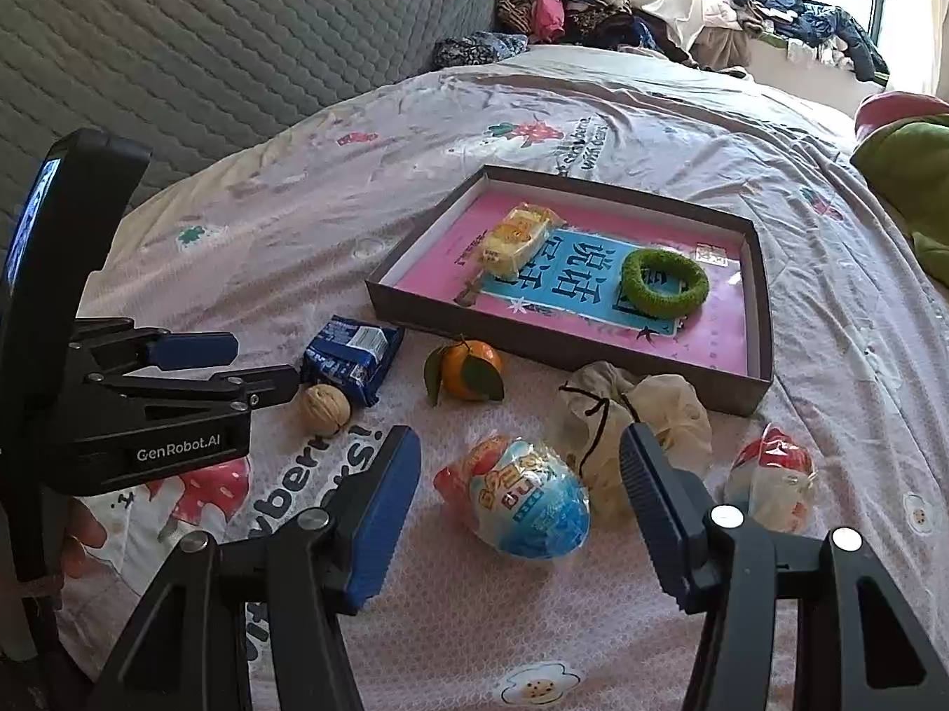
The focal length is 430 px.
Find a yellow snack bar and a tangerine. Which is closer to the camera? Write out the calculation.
Yellow snack bar: pixel (521, 239), depth ≈ 35.5 cm
Tangerine: pixel (468, 369), depth ≈ 25.3 cm
Depths: 25.3 < 35.5
Closer: tangerine
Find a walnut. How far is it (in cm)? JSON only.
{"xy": [326, 409], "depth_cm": 23.5}
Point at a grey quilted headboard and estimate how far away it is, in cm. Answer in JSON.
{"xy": [212, 22], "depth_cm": 48.8}
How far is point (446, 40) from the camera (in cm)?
116.4
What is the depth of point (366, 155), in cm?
54.7
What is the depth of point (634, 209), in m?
0.425
